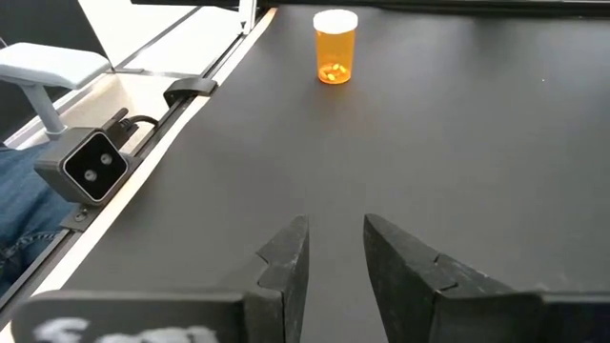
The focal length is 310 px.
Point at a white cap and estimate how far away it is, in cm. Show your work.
Position in the image: (335, 22)
Endpoints: (314, 21), (356, 21)
Size in pixels = 356 - 314 = 42 px
Actual size: about 4.4 cm
Depth = focal length * actual size / size in pixels = 310 * 4.4 / 42 = 32.5 cm
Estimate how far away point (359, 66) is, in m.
0.375
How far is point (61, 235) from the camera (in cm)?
23.2
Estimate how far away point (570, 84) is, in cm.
32.7
